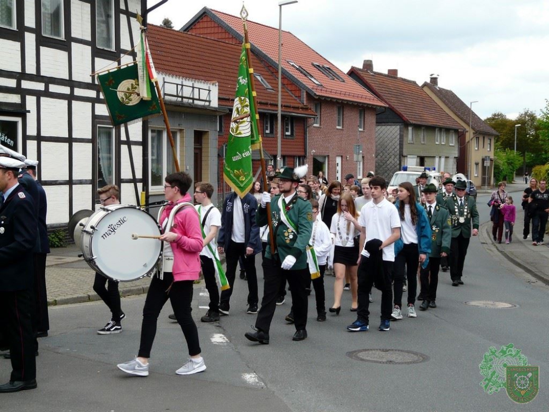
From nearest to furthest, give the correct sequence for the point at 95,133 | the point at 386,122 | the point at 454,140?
1. the point at 95,133
2. the point at 386,122
3. the point at 454,140

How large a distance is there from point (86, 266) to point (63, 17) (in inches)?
263

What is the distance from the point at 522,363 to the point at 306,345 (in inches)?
86.9

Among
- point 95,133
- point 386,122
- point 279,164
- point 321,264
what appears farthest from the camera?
point 386,122

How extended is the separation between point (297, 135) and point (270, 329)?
100 feet

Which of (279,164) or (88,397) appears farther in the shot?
(279,164)

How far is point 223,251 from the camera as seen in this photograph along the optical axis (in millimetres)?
9820

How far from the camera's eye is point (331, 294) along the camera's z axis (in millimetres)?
11555

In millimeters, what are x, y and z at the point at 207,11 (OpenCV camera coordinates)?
(-3850, -11142, 41594)

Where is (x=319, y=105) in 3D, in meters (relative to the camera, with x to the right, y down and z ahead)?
(2.57, -5.69, 41.28)

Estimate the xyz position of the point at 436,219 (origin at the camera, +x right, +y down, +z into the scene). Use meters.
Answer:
(2.40, 0.20, 10.75)

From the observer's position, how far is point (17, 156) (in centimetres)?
655

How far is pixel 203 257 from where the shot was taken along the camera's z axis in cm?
905

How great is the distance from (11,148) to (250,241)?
860 cm

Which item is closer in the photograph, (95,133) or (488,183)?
(95,133)

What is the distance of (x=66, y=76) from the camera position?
17625 millimetres

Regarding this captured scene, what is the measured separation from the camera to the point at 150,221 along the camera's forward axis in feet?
21.1

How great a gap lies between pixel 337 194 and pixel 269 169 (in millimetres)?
13006

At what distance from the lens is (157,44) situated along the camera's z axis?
100 ft

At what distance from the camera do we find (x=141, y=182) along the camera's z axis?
21047mm

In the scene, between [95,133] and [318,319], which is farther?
[95,133]

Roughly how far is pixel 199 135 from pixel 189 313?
2146 cm

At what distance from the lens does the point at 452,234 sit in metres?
12.8
